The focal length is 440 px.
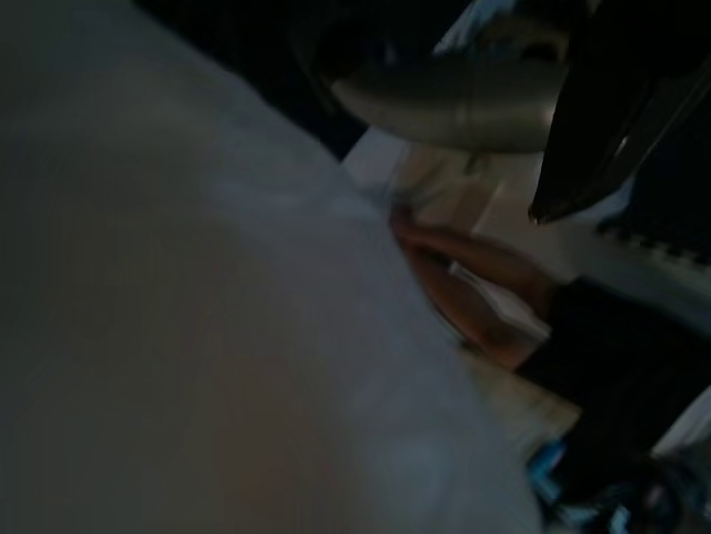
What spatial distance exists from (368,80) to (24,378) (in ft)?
1.175

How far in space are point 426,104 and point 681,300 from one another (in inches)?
32.22

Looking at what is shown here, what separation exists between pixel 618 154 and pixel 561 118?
0.059 ft

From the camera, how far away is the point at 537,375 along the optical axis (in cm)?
87.8

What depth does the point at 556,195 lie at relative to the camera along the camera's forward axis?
0.096 metres

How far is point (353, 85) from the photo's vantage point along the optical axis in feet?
1.310

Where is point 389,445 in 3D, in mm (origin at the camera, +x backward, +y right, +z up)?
(-116, 9, -45)

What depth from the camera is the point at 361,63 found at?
15.74 inches

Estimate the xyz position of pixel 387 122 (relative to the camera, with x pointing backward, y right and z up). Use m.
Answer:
(-0.397, 0.028, 0.137)

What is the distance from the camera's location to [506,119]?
1.074 ft

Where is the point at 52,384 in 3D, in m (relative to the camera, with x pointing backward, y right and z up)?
(-0.113, -0.079, -0.028)

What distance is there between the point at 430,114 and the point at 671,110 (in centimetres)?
32.6

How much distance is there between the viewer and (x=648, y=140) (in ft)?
0.233

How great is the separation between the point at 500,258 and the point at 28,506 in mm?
1025

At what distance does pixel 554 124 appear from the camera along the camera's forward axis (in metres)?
0.093

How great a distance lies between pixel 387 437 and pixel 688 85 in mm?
97

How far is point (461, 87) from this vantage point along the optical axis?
35.0cm

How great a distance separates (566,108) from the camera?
0.087m
